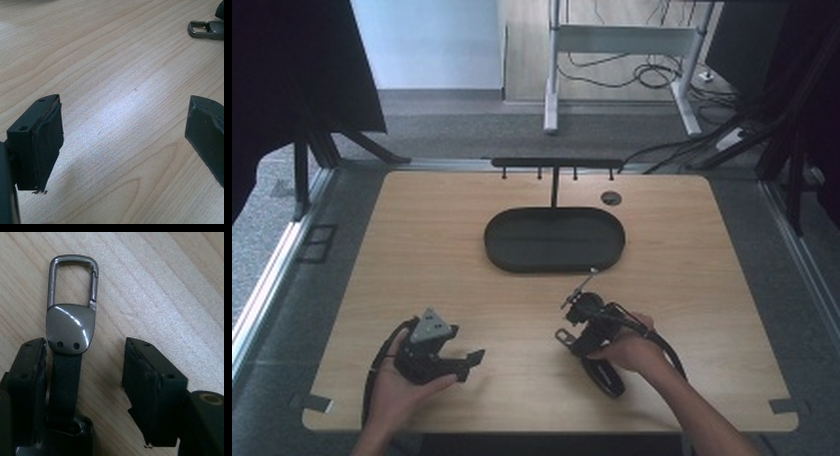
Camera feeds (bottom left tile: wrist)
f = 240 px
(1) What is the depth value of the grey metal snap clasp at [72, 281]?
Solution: 10.8 centimeters
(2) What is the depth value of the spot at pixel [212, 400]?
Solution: 7.3 centimeters
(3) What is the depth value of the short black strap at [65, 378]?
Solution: 9.1 centimeters
